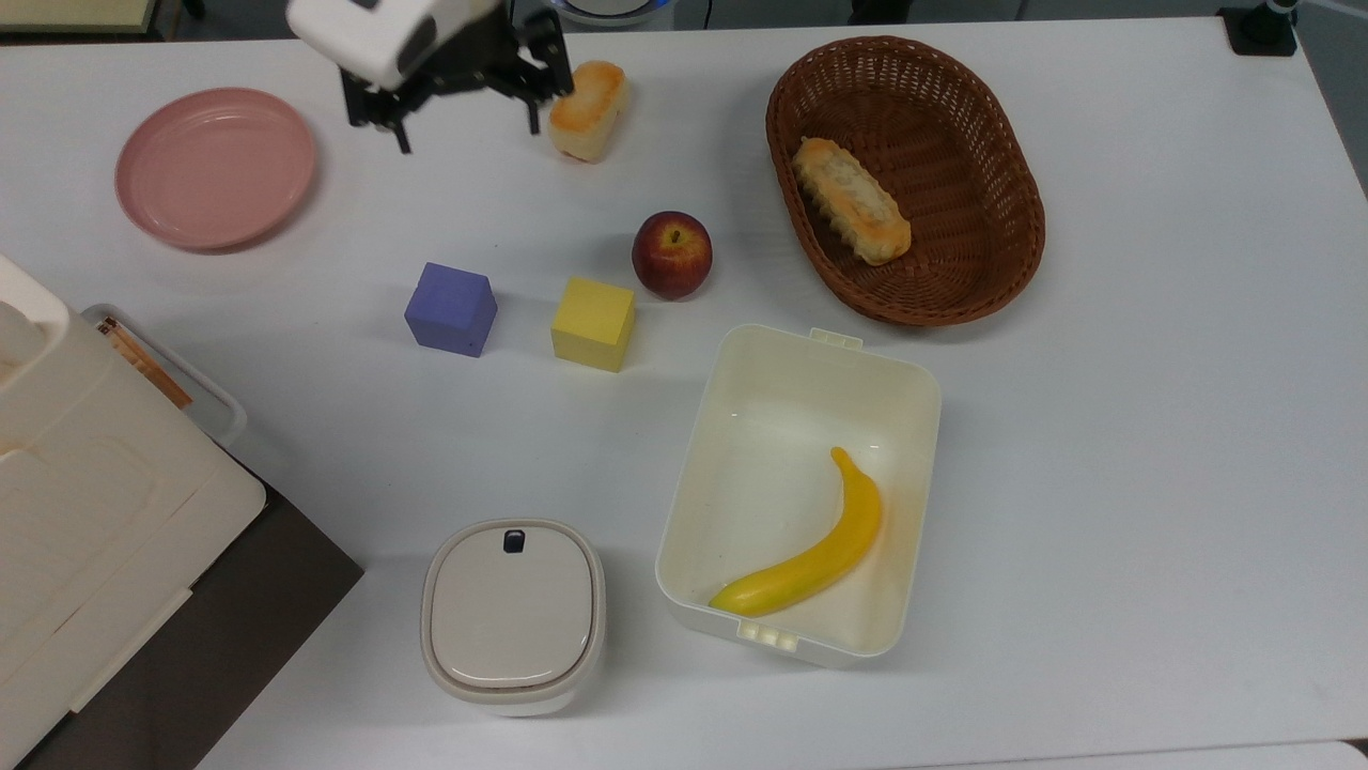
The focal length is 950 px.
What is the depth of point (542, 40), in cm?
60.9
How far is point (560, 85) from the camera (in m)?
0.648
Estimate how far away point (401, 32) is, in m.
0.483
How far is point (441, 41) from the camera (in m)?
0.542
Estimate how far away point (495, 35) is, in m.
0.563
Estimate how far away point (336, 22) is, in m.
0.483
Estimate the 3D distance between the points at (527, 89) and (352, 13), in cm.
17.1
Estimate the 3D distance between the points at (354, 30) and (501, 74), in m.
0.147
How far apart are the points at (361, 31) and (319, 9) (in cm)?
2.5
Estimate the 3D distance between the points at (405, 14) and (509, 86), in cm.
14.6
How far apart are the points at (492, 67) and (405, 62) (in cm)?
12.1
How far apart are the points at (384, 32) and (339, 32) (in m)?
0.023
